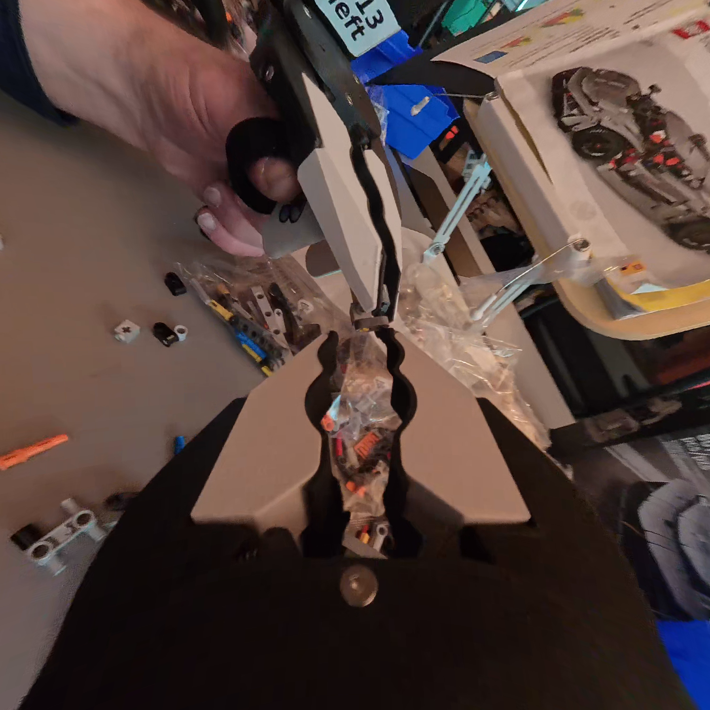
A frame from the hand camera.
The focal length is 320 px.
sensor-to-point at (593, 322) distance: 23.9 centimeters.
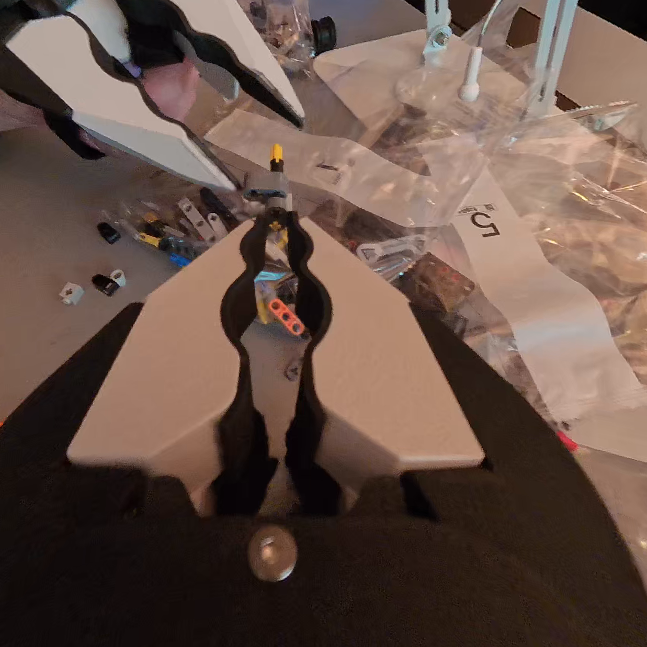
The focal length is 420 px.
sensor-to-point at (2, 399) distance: 21.2 centimeters.
